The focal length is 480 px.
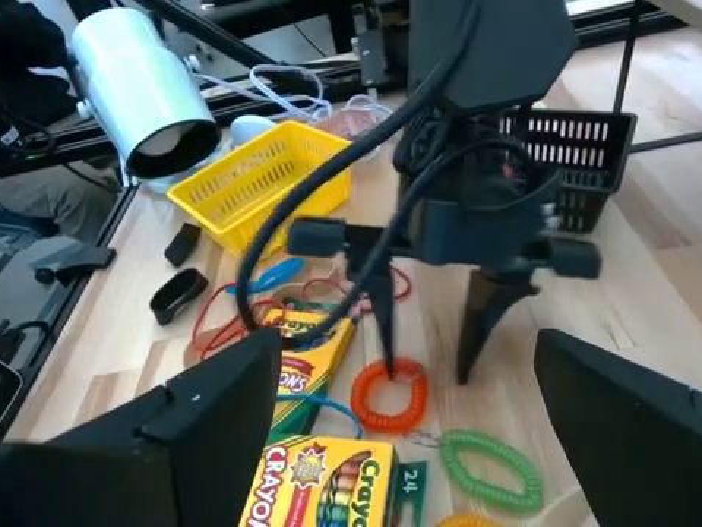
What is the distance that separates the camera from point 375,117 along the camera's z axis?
1.835ft

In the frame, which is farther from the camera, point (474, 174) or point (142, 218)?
point (142, 218)

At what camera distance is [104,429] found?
0.201ft

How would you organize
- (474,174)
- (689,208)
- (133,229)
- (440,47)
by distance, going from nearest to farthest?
1. (440,47)
2. (474,174)
3. (689,208)
4. (133,229)

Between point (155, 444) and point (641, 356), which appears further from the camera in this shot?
point (641, 356)

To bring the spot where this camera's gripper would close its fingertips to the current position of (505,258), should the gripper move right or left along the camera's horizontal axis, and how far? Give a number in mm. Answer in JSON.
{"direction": "right", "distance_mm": 61}

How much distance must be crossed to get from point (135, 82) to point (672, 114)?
0.56m

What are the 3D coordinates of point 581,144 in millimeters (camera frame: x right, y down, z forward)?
(178, -92, 360)

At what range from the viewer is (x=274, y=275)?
0.41 meters

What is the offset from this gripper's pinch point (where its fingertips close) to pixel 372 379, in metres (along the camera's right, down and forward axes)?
(0.001, 0.059, 0.212)

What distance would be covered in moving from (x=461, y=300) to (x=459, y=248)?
141 mm

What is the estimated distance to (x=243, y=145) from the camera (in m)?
0.50

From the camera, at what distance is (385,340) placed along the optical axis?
0.974 feet

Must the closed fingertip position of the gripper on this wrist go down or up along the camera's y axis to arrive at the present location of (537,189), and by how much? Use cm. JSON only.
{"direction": "up", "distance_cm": 5.5}

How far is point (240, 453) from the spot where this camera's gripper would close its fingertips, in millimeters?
44

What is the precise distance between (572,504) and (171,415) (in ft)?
0.82

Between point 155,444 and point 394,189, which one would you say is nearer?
point 155,444

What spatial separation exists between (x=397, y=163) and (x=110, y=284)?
344 mm

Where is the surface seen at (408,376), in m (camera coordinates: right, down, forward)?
(0.039, 0.077, 0.319)

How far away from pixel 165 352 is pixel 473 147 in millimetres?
290

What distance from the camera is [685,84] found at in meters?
0.51

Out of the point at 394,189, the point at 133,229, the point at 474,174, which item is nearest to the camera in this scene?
the point at 474,174

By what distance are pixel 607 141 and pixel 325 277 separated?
0.24m

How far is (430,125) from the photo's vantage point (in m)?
0.24

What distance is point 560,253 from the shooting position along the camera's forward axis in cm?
26.4

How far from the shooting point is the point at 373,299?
0.28 m

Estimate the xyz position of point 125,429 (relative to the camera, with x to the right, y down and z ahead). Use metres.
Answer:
(-0.029, 0.021, 0.061)
